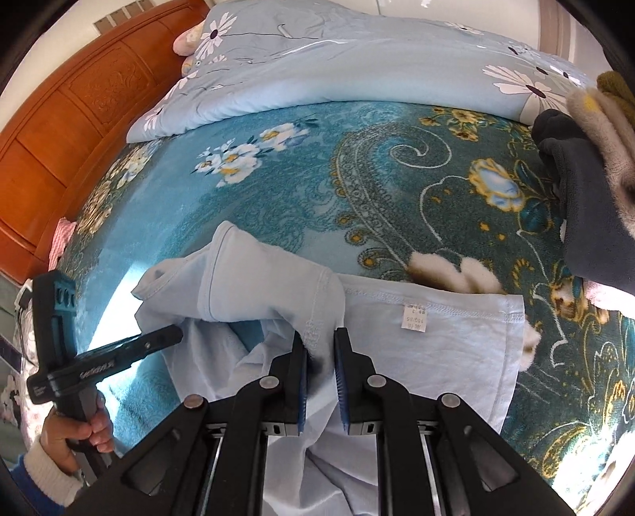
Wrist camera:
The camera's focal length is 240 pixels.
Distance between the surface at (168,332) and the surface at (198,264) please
Close to 9.6 cm.

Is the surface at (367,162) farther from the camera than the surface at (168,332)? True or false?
true

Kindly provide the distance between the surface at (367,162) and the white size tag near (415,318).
Roughly 18.9 cm.

